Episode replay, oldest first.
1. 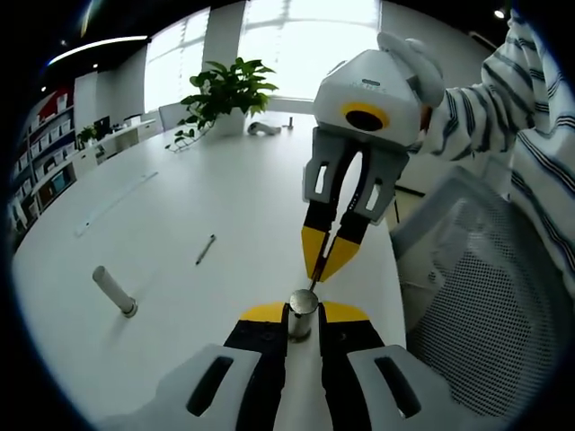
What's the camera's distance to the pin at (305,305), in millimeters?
119

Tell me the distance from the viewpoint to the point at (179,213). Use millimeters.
280

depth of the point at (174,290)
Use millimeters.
170

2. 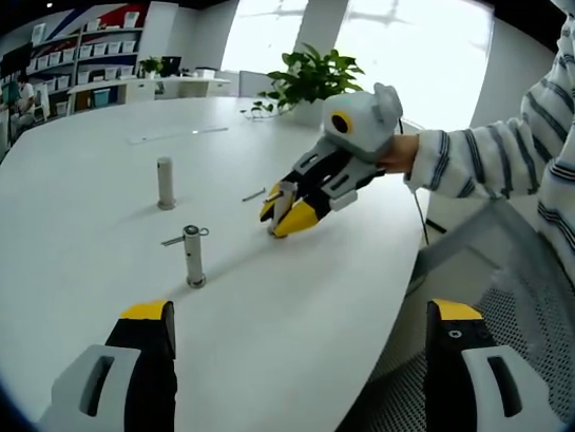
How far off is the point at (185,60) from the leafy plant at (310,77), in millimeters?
5285

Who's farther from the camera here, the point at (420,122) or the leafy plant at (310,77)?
point at (420,122)

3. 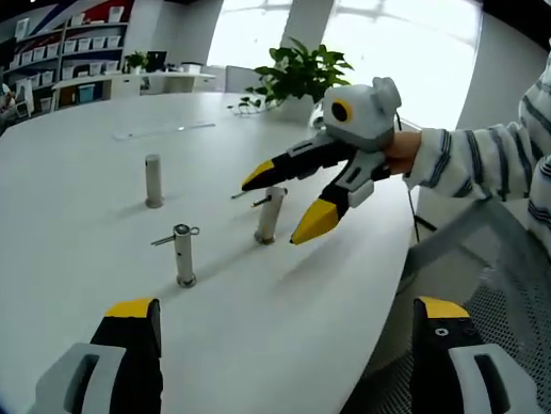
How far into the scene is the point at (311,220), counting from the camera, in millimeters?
186

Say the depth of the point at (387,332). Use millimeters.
990

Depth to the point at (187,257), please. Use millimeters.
167

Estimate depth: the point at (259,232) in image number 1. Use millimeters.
265

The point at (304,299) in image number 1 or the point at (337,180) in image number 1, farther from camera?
point at (337,180) in image number 1

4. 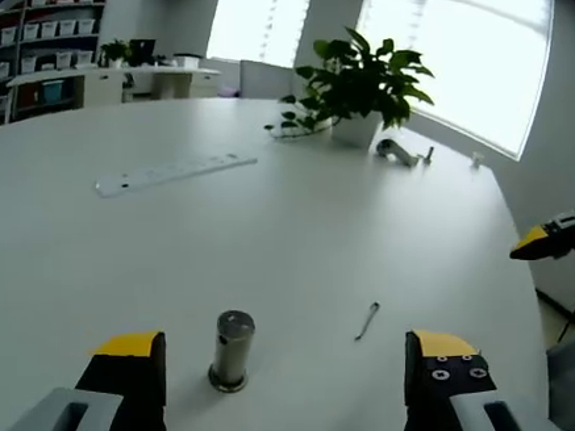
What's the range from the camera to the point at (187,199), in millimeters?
344

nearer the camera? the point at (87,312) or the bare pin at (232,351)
bare pin at (232,351)

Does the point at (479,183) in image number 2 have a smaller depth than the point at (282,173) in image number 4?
yes

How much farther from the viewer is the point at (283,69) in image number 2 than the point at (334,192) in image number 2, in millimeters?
2525

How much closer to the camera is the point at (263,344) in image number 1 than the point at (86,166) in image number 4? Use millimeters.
290

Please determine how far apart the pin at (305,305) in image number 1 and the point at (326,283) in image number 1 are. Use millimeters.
93

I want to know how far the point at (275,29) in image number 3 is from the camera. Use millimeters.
2539

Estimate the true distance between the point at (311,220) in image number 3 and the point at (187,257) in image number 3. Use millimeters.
106

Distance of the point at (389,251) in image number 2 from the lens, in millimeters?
298

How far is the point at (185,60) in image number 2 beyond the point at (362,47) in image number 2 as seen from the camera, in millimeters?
2110

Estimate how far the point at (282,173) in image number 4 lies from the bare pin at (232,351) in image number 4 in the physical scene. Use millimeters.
390

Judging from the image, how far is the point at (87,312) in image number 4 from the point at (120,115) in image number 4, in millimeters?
657

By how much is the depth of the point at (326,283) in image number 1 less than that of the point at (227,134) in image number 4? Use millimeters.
425

